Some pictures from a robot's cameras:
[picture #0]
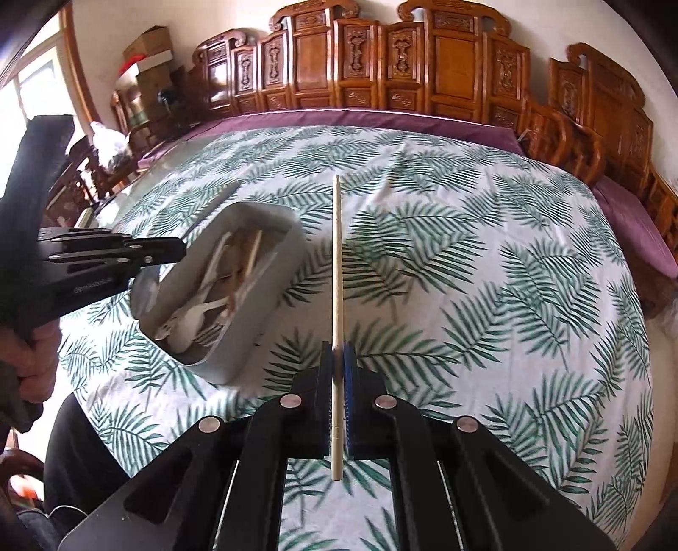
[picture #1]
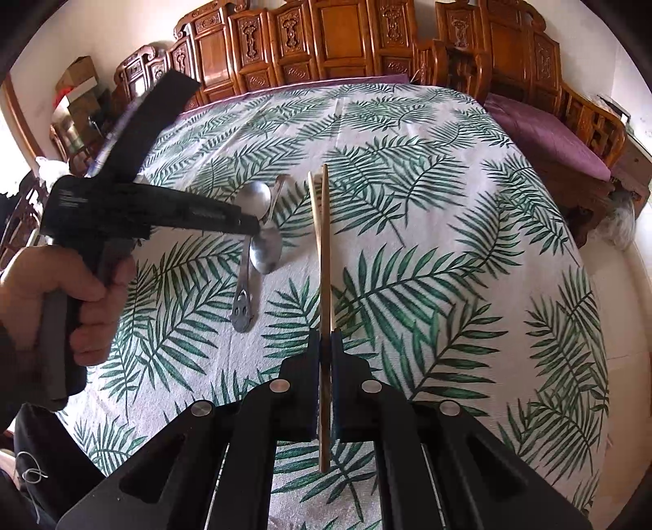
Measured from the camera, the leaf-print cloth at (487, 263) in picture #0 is 28.5 centimetres away.
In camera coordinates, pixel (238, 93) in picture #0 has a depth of 122.3 centimetres.
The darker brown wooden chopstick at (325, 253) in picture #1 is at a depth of 15.8 centimetres.
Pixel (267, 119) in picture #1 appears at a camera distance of 42.0 centimetres.
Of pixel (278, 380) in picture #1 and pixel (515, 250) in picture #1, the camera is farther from pixel (515, 250) in picture #1.
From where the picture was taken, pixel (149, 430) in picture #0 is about 19.7 centimetres away.
